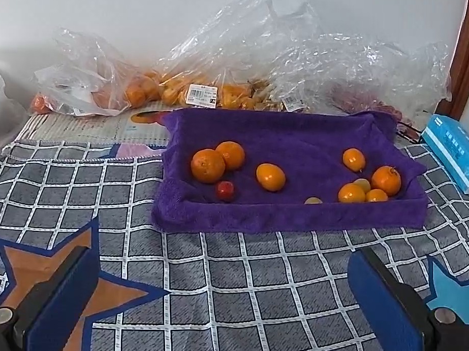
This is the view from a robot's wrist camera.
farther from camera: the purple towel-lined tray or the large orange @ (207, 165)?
The purple towel-lined tray is the farther one.
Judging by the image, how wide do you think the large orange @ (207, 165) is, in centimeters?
4.2 cm
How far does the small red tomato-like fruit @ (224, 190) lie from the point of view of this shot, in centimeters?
About 35.8 cm from the camera.
